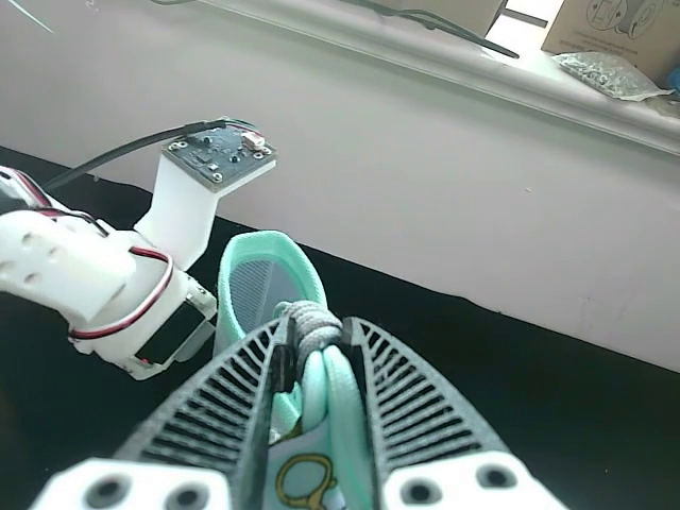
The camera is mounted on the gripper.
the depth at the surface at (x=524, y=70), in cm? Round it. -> 36 cm.
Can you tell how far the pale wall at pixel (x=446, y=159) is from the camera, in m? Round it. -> 0.46 m.
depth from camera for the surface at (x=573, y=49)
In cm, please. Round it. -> 35 cm.
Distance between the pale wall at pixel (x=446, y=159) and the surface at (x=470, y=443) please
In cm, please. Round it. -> 40 cm.
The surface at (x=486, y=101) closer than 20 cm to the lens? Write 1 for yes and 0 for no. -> 0
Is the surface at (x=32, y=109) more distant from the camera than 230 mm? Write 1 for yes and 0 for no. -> 1
